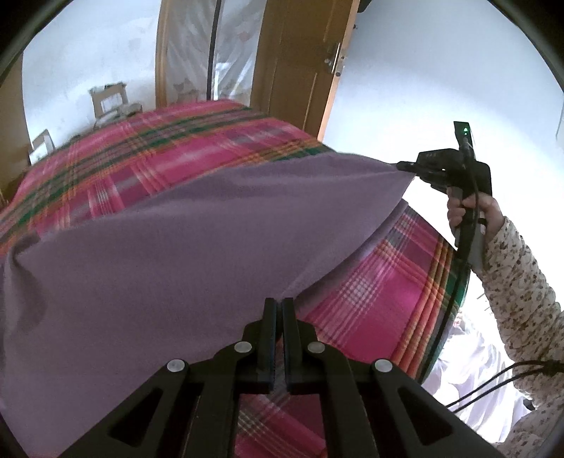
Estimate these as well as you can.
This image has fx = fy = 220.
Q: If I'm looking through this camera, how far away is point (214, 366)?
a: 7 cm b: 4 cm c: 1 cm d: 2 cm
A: a
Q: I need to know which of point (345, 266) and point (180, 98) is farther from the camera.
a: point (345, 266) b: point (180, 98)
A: b
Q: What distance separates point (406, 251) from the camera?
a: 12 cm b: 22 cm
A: b
